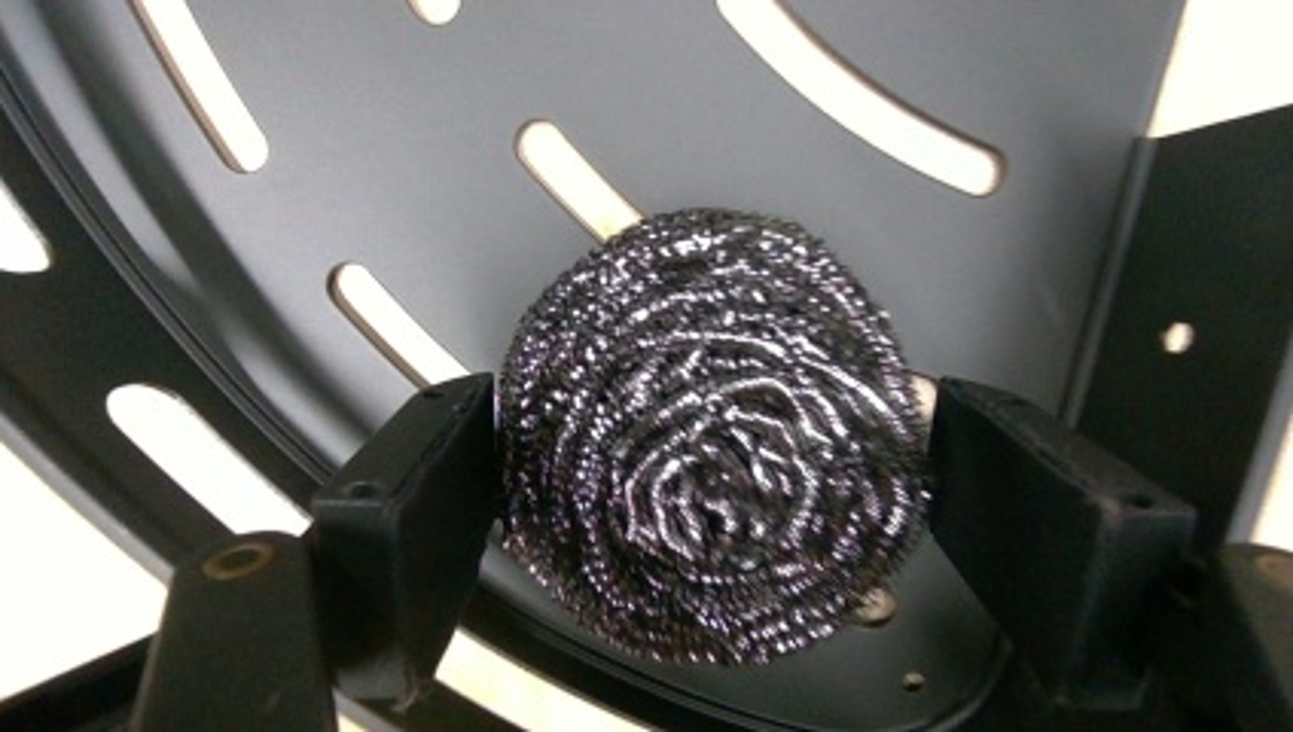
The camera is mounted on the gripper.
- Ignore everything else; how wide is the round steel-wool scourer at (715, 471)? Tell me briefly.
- I'd say 5.0 cm.
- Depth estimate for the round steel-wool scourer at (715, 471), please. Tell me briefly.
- It's roughly 7.5 cm from the lens.
